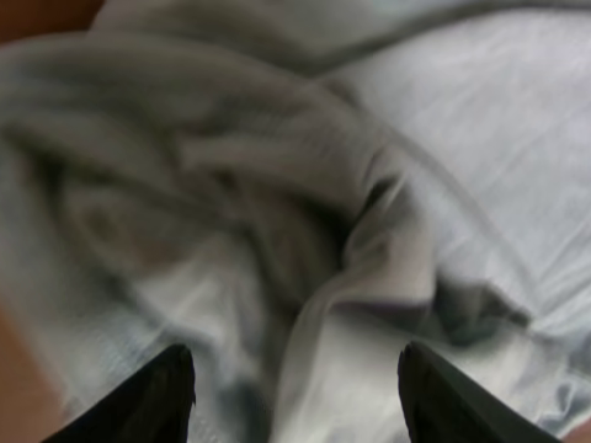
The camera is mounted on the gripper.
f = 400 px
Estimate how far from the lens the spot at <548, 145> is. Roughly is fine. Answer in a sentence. Along the camera's viewing axis, the spot at <548, 145> is 16 centimeters out.
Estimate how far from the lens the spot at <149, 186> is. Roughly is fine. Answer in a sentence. Along the camera's viewing axis, the spot at <149, 186> is 12 centimeters out.
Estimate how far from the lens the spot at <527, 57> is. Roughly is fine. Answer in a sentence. Along the camera's viewing axis, the spot at <527, 57> is 14 centimeters out.
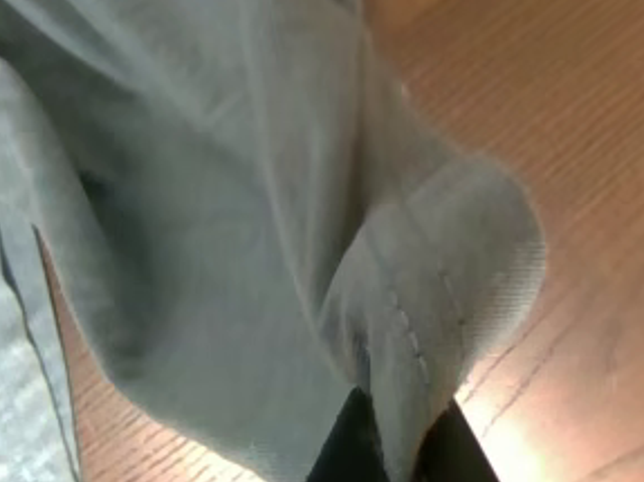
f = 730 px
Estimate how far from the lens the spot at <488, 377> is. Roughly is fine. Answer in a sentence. Along the camera's viewing axis, the spot at <488, 377> is 31 centimeters out.
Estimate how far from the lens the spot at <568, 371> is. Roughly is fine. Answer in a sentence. Along the camera's viewing axis, the spot at <568, 371> is 32 centimeters out.
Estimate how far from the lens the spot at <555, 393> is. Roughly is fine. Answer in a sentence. Along the camera's viewing axis, the spot at <555, 393> is 32 centimeters out.
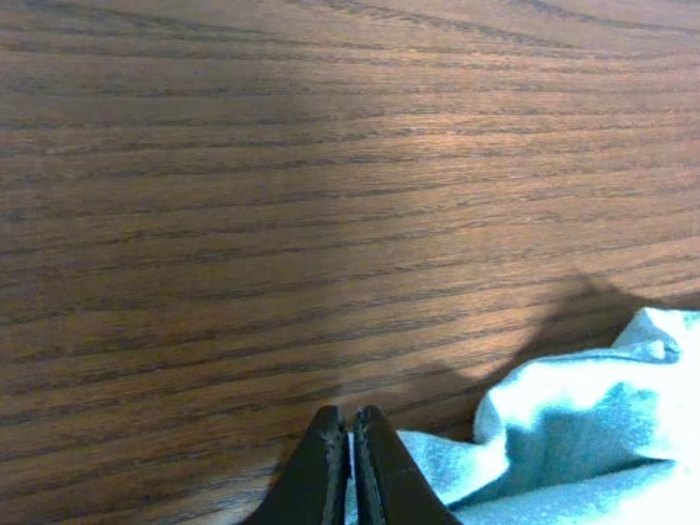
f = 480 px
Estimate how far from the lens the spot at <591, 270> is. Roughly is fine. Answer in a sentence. Along the camera's viewing axis, the spot at <591, 270> is 14 centimeters out.
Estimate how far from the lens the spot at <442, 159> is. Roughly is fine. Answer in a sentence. Along the camera's viewing axis, the spot at <442, 159> is 12 centimeters out.
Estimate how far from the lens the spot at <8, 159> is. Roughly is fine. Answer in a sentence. Along the camera's viewing axis, the spot at <8, 159> is 9 centimeters out.
